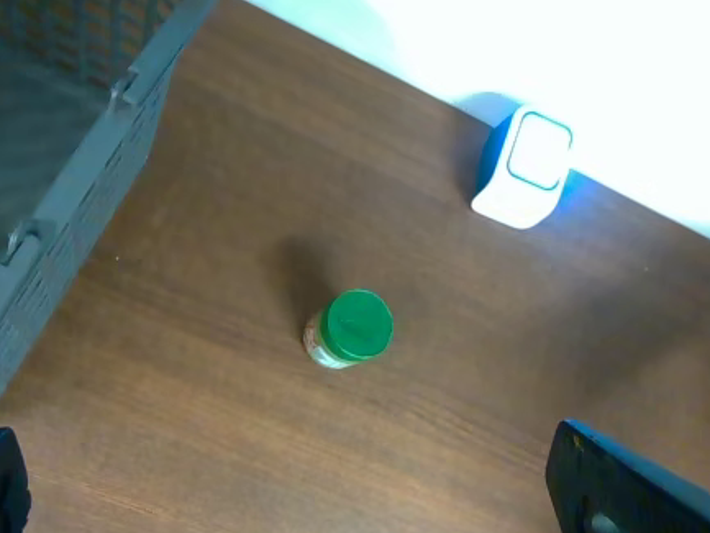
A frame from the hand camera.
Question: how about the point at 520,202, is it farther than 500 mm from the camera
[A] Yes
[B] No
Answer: A

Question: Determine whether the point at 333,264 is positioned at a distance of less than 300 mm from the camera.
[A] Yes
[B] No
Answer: B

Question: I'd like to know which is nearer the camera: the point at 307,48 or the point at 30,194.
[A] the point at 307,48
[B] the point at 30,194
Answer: B

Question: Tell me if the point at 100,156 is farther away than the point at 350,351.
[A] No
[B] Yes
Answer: A

